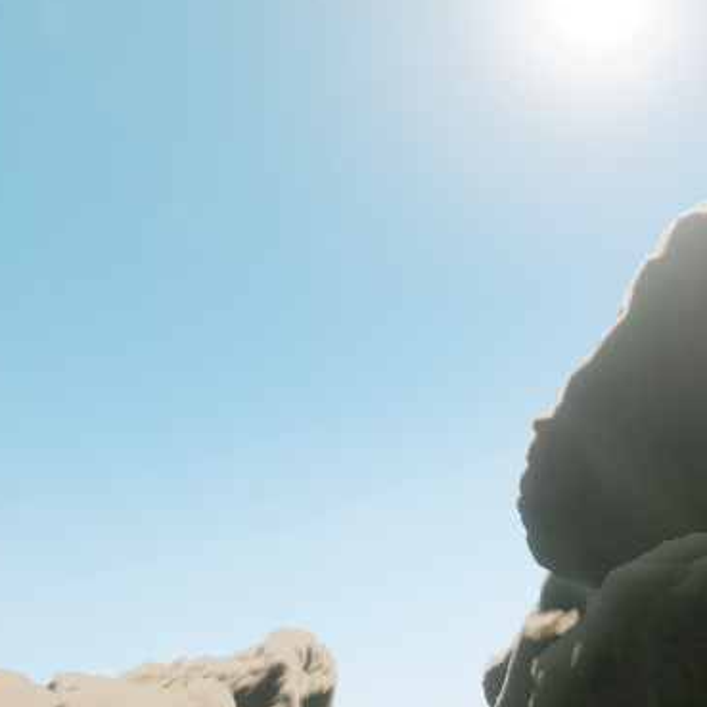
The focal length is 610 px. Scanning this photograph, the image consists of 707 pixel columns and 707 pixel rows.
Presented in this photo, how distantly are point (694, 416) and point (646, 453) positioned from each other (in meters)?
4.38

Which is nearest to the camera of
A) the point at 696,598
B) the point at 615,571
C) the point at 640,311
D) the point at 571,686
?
the point at 696,598

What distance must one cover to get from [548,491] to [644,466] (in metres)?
13.3

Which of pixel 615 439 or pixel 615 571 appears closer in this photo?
pixel 615 571

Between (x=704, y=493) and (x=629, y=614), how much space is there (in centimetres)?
1614

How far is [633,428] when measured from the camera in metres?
42.0

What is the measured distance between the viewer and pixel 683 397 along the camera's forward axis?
127 ft

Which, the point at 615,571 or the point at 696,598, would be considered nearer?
the point at 696,598

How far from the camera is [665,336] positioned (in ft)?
130

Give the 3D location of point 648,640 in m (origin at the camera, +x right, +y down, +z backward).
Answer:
(11.83, 11.50, -23.47)

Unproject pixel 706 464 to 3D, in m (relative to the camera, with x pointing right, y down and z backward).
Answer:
(22.34, 7.08, -36.90)

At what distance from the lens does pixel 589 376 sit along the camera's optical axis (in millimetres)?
45834

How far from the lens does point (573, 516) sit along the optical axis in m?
49.7

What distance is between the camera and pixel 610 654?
82.2ft

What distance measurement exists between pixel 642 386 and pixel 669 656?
21914mm

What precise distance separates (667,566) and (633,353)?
2098cm

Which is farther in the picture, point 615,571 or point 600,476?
point 600,476

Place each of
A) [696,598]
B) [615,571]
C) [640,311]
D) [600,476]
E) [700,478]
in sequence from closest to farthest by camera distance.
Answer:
1. [696,598]
2. [615,571]
3. [700,478]
4. [640,311]
5. [600,476]

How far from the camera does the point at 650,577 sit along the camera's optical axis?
84.3 feet

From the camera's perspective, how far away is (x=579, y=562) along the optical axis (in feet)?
166

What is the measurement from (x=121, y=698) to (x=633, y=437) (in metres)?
74.0

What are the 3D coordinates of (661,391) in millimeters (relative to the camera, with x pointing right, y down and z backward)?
(20772, 2638, -39442)

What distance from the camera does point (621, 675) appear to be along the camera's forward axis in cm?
2456
